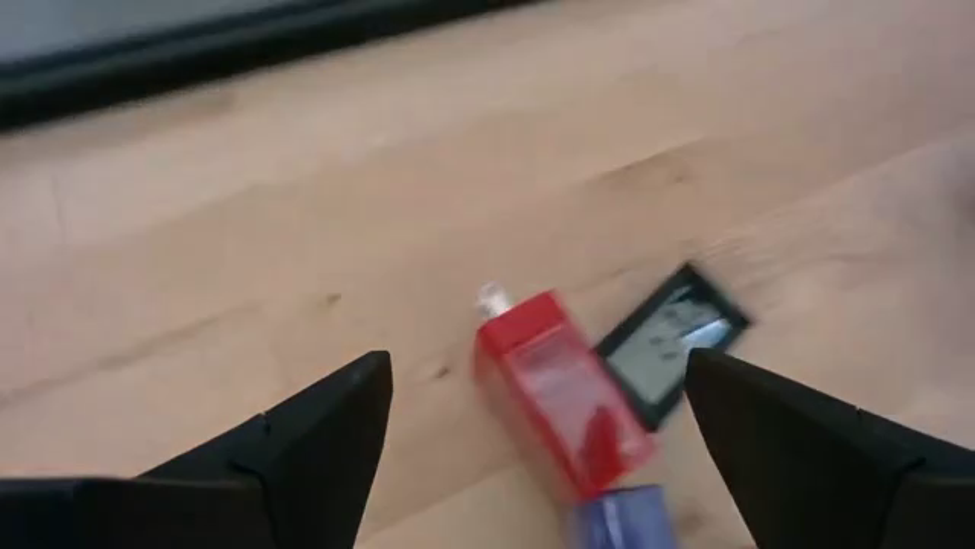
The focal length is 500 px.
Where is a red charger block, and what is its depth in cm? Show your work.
Pixel: (556, 398)
Opposite edges: (499, 316), (615, 480)
Size in pixels = √((615 - 499)² + (480 - 316)²) = 201 px
Physical size ≈ 5.4 cm
Depth = focal length · physical size / size in pixels = 500 · 5.4 / 201 = 13.4 cm
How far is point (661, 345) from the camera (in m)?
0.18
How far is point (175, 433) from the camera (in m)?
0.16
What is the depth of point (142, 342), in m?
0.17
